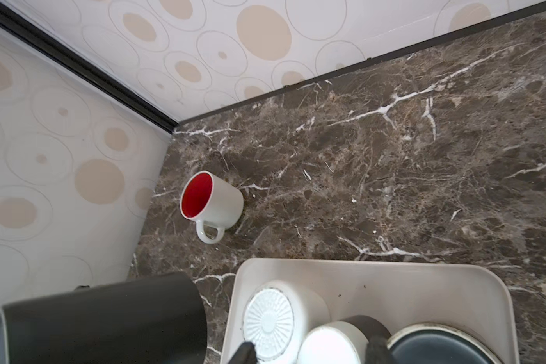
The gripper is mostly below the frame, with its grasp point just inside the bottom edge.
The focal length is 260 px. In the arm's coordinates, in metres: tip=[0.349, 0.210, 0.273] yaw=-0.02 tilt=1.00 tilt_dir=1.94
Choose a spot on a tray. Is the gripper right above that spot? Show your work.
Tray: at (401, 293)
Where the gripper would land: (400, 341)
Offset right in the picture ≈ -0.016 m
Offset up in the picture ≈ 0.047 m
Picture right, in the arm's axes = (cos(yaw), sin(yaw)) = (cos(-0.02), sin(-0.02)) = (1.000, -0.020)
Picture up, in the arm's axes = (-sin(yaw), cos(yaw)) = (0.020, 1.000)
Move = offset right × picture right + offset up × picture up = -0.016 × (1.000, -0.020) + 0.047 × (0.020, 1.000) = (-0.015, 0.047) m
Target = tip + move = (0.349, 0.210) + (-0.015, 0.047) = (0.334, 0.257) m
Distance to move = √((-0.015)² + 0.047²) = 0.049 m
Lined up (within 0.02 m)? 0.049 ≥ 0.02, so no
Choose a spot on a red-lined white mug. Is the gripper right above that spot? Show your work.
Red-lined white mug: at (211, 202)
Where the gripper would land: (400, 341)
Offset right in the picture ≈ -0.292 m
Offset up in the picture ≈ 0.194 m
Picture right, in the arm's axes = (cos(yaw), sin(yaw)) = (cos(-0.02), sin(-0.02)) = (1.000, -0.020)
Picture up, in the arm's axes = (-sin(yaw), cos(yaw)) = (0.020, 1.000)
Move = offset right × picture right + offset up × picture up = -0.292 × (1.000, -0.020) + 0.194 × (0.020, 1.000) = (-0.288, 0.200) m
Target = tip + move = (0.349, 0.210) + (-0.288, 0.200) = (0.061, 0.410) m
Distance to move = √((-0.288)² + 0.200²) = 0.351 m
Lined up (within 0.02 m)? 0.351 ≥ 0.02, so no
